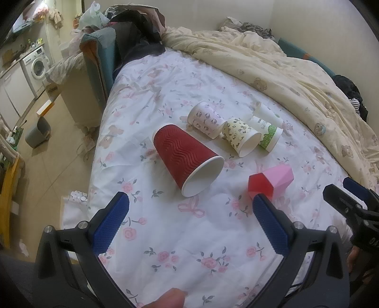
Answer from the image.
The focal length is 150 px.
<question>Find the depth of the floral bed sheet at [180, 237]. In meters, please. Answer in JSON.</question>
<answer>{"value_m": 0.202}</answer>
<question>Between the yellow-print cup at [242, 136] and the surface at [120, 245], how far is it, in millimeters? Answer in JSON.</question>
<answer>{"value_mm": 290}</answer>
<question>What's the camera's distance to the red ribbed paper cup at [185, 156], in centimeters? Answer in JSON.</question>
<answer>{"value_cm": 21.3}</answer>
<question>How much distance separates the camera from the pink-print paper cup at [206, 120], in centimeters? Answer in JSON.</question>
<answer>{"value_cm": 30.2}</answer>
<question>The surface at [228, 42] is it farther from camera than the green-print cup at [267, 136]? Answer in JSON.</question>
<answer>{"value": true}</answer>
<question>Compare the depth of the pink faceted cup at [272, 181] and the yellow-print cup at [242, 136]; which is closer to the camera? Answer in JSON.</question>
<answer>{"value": "pink faceted cup"}</answer>
